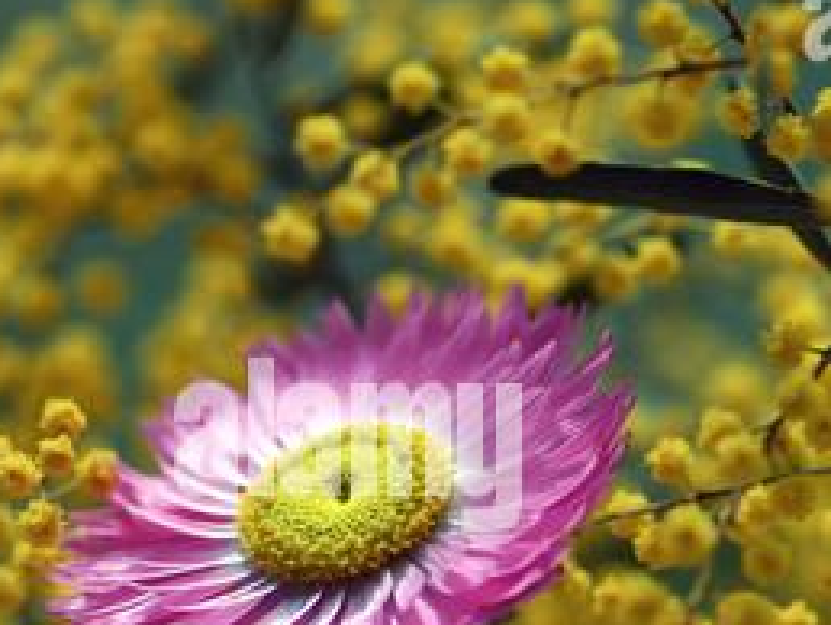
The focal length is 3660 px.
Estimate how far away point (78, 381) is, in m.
0.260
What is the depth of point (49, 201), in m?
0.259
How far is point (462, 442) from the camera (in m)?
0.204
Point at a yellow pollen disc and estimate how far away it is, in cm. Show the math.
Pixel: (346, 504)
Edge pixels: (243, 546), (449, 462)
Size in the image = sqrt((449 - 243)**2 + (546 - 462)**2) = 222 px
Physical size ~ 1.2 cm
Depth = focal length * physical size / size in the image = 3660 * 1.2 / 222 = 19.8 cm
